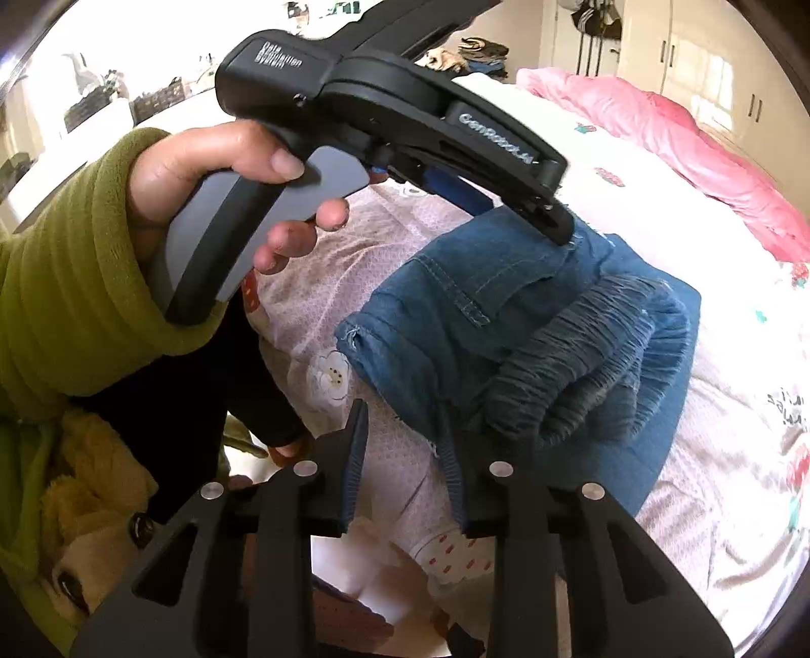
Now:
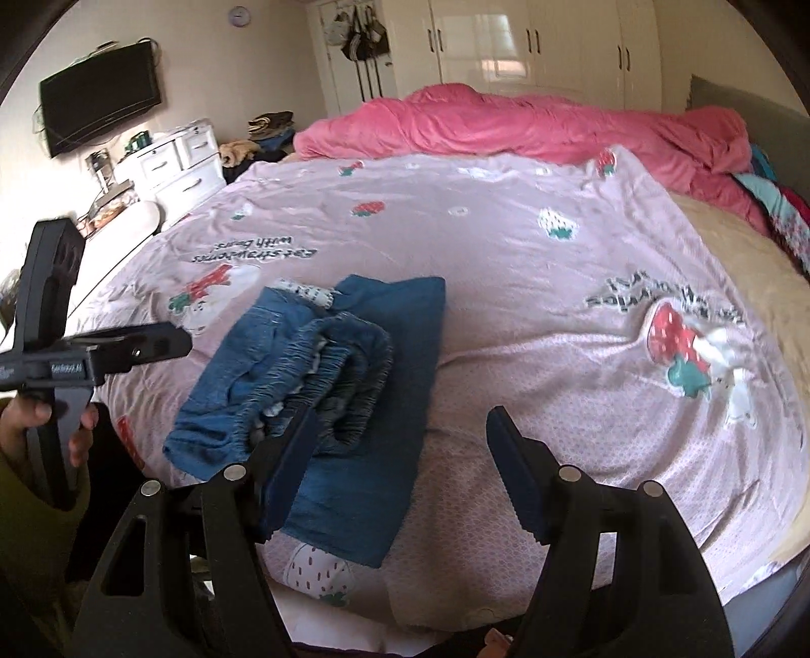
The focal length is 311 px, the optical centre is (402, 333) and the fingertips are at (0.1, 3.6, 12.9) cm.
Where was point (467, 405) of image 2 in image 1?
[695, 439]
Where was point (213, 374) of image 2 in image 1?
[476, 255]
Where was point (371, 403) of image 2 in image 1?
[661, 399]
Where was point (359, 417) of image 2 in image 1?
[643, 409]
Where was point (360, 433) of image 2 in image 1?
[641, 428]
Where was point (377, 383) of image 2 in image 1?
[669, 378]
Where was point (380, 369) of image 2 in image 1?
[670, 365]
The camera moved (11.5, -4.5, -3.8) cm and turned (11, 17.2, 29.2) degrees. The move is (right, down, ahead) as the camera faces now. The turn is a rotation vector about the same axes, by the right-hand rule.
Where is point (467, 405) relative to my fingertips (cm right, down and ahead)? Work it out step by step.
Match in image 1: (695, 439)
Lens distortion: too large to triangulate
Estimated depth ≈ 20.5 cm
Right of the camera ≈ 4.4 cm
Down from the camera ≈ 4.9 cm
From the fingertips = (right, down, depth) - fingertips = (4.4, 4.9, 20.5) - (0.1, 3.6, 12.9) = (4.3, 1.3, 7.6) cm
Is that point where the fingertips would close? no
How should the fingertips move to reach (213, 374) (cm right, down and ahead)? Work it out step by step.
Match in image 1: (476, 255)
Lens distortion: too large to triangulate
Estimated depth ≈ 20.3 cm
Right of the camera ≈ -14.3 cm
Down from the camera ≈ 3.1 cm
From the fingertips = (right, down, depth) - fingertips = (-14.3, 3.1, 20.3) - (0.1, 3.6, 12.9) = (-14.4, -0.5, 7.4) cm
Is that point where the fingertips would close? no
